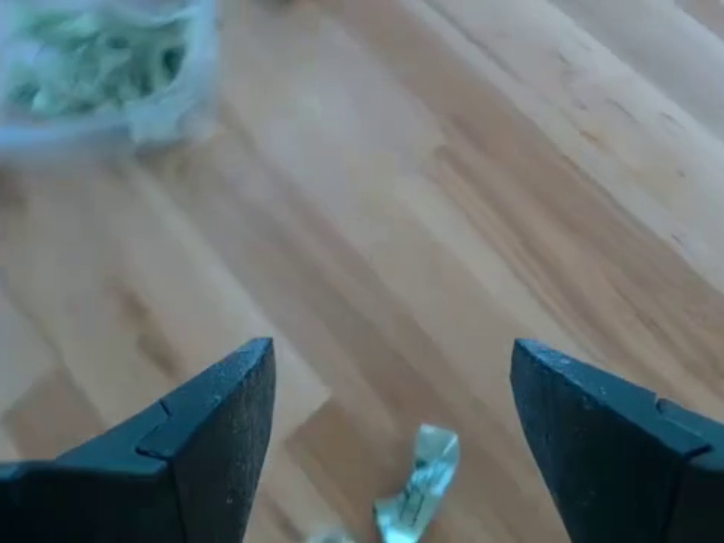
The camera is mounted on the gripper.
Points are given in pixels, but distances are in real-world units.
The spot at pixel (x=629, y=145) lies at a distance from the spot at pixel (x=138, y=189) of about 0.252 m.
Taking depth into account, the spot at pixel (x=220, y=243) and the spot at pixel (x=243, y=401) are 0.177 m apart.
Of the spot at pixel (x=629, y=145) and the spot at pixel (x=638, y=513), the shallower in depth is the spot at pixel (x=638, y=513).
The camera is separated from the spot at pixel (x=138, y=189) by 0.258 m.
